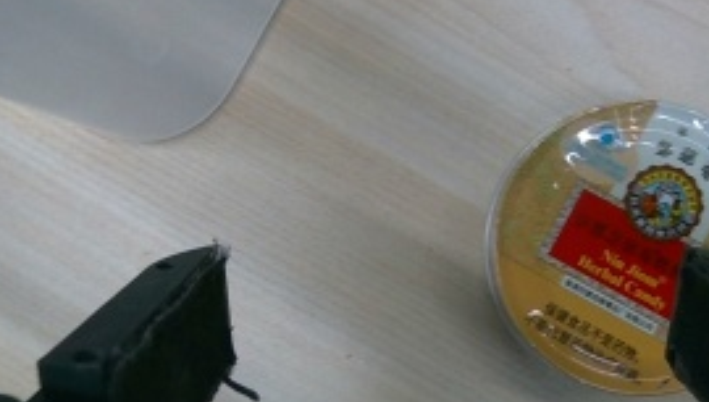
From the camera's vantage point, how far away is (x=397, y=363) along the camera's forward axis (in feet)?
0.510

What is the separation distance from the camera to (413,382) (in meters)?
0.154

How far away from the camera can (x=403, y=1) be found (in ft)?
0.540

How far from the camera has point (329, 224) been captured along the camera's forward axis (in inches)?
6.35

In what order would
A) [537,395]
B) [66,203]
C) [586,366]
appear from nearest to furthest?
[586,366] < [537,395] < [66,203]

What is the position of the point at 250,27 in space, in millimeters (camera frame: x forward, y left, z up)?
(169, 29, 49)

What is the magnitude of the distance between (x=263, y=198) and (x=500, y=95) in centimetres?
7.2

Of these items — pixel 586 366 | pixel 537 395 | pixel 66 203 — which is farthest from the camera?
pixel 66 203

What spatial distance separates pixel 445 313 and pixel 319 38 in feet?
0.280

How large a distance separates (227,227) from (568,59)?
107 millimetres

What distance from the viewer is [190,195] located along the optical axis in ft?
0.547

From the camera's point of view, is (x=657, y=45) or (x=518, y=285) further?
(x=657, y=45)

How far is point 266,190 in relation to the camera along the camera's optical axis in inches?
6.46

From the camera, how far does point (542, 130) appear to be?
157 millimetres

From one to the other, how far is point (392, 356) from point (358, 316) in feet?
0.047

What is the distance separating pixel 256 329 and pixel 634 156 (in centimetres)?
10.9

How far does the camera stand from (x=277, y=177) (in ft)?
0.539

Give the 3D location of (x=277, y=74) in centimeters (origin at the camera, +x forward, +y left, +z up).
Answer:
(16.7, 2.1, 3.5)

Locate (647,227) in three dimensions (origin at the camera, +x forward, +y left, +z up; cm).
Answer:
(12.9, -6.9, -0.6)

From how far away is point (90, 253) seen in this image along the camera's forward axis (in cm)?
16.9

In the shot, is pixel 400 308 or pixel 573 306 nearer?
pixel 573 306

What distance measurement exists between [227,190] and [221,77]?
0.032 meters

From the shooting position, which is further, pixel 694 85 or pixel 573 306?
pixel 694 85
